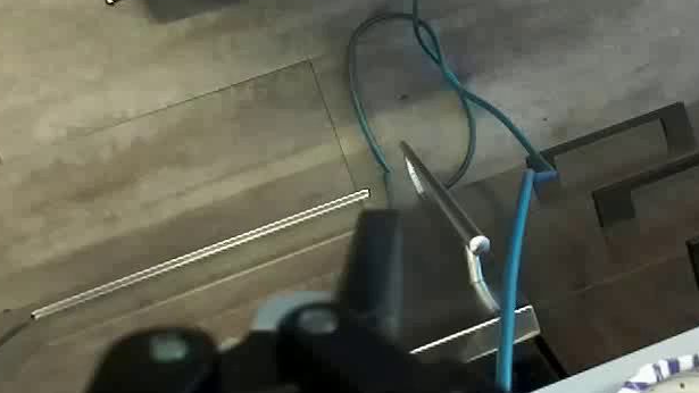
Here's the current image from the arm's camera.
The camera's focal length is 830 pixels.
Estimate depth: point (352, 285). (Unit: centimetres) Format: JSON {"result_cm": 13}
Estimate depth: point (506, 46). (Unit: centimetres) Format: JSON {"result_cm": 120}
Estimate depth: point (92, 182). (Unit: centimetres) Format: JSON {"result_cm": 125}
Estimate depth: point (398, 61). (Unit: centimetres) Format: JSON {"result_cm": 121}
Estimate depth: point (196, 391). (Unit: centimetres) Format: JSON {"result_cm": 10}
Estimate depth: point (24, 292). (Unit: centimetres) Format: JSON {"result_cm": 127}
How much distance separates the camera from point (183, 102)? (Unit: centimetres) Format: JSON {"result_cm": 123}
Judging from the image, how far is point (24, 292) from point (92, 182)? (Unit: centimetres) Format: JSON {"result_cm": 19}
